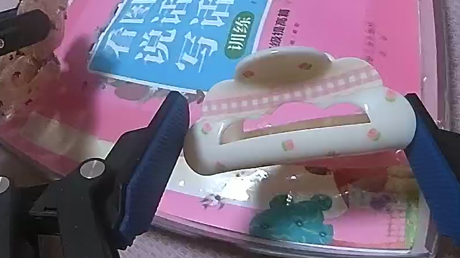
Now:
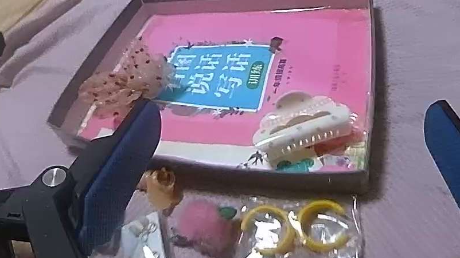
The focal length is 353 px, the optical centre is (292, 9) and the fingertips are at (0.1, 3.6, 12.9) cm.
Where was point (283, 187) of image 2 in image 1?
out of view
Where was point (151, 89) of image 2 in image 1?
[87, 53]
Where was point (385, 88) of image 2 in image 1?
[451, 70]
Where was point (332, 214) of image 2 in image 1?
out of view
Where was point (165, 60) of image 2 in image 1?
[115, 8]
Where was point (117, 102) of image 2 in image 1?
[39, 73]
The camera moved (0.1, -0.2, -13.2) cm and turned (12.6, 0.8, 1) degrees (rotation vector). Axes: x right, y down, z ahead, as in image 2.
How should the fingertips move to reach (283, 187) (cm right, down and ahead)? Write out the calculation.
Same point in image 1: out of view, so can't triangulate
Depth by eye ≈ 22.7 cm
Right of the camera ≈ -0.6 cm
Down from the camera ≈ 12.6 cm
Offset = (right, down, depth) − fingertips = (-0.6, 12.6, 22.7) − (0.1, 3.6, 12.9) = (-0.7, 9.0, 9.8) cm
If I closed now, would that point be between the fingertips? no
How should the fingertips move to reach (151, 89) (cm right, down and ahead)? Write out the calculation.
Same point in image 1: (87, 53)
Lens distortion: too large to triangulate
Depth by eye ≈ 31.4 cm
Right of the camera ≈ -13.5 cm
Down from the camera ≈ 7.7 cm
Offset = (right, down, depth) − fingertips = (-13.5, 7.7, 31.4) − (0.1, 3.6, 12.9) = (-13.6, 4.1, 18.5) cm
If I closed now, would that point be between the fingertips? no
